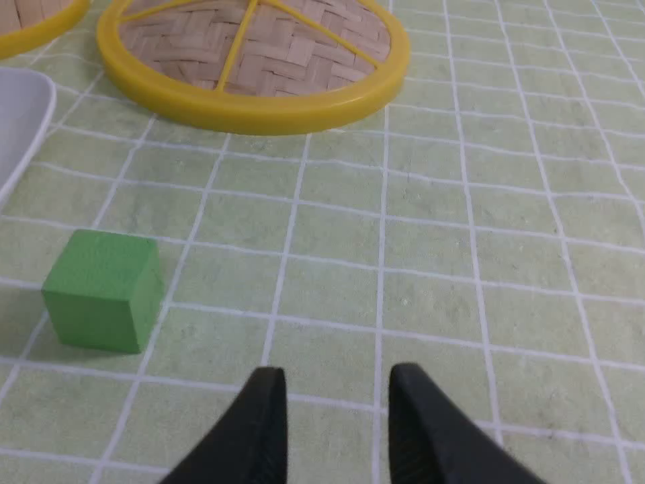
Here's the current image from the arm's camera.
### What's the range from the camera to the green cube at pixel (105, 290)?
22.9 cm

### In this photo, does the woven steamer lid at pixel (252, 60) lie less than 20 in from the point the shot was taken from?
yes

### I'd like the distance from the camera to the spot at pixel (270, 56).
39.4 cm

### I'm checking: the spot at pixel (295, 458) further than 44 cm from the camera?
no

